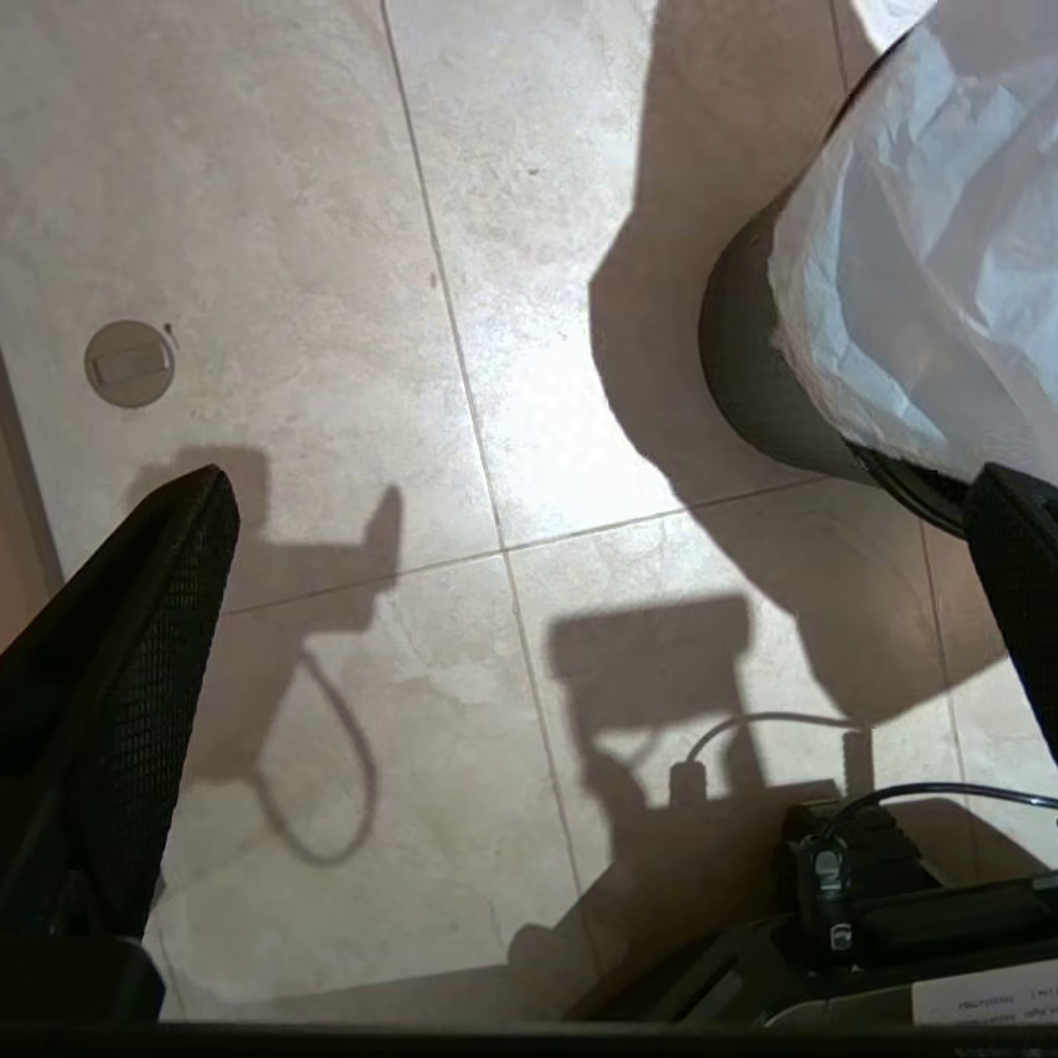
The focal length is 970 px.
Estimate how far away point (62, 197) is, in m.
0.638
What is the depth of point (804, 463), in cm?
65.4
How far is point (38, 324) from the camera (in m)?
0.648
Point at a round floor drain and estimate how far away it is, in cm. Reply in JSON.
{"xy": [132, 354], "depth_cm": 65.6}
